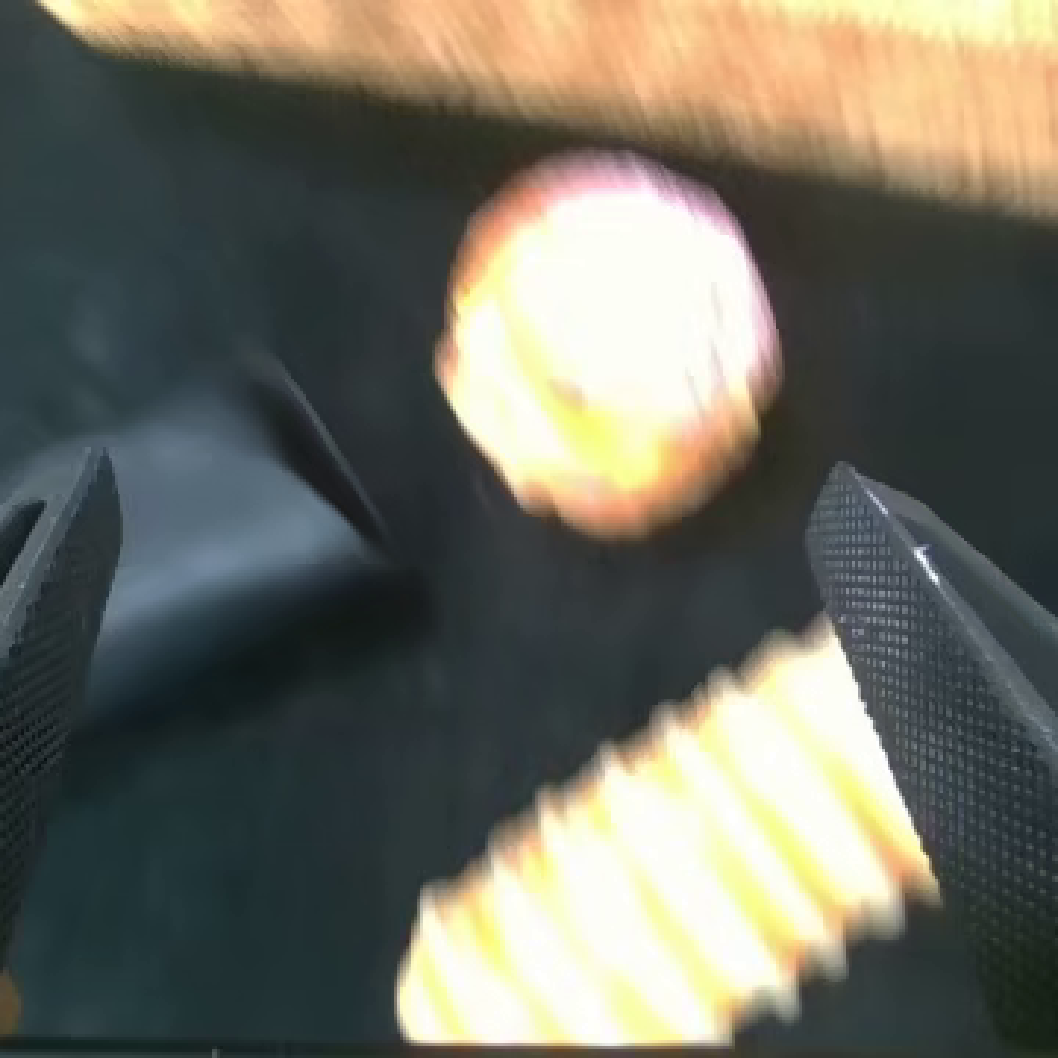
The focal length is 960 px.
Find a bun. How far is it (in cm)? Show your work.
Location: (603, 336)
Edge pixels: (478, 444), (742, 239)
Size in pixels = √((742 − 478)² + (444 − 239)²) = 334 px
Physical size ≈ 7.1 cm
Depth = focal length × physical size ÷ size in pixels = 960 × 7.1 ÷ 334 = 20.4 cm
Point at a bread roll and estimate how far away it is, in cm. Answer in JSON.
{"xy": [695, 865], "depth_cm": 20.4}
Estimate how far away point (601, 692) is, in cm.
24.4
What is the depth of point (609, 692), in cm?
24.4
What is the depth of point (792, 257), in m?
0.24
